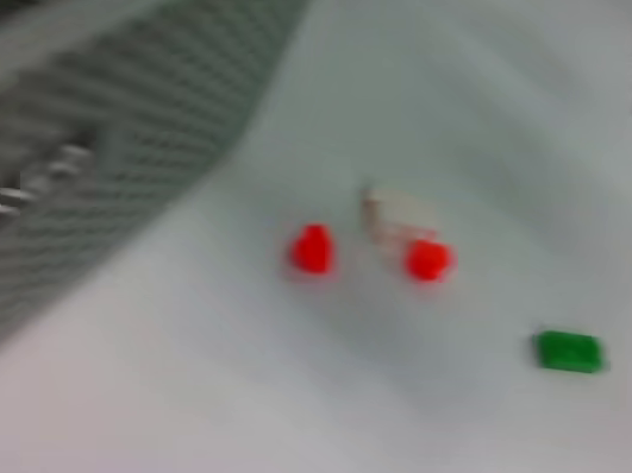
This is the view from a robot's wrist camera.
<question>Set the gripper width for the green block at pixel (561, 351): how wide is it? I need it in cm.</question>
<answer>1.7 cm</answer>
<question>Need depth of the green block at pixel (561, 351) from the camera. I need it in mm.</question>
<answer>335 mm</answer>
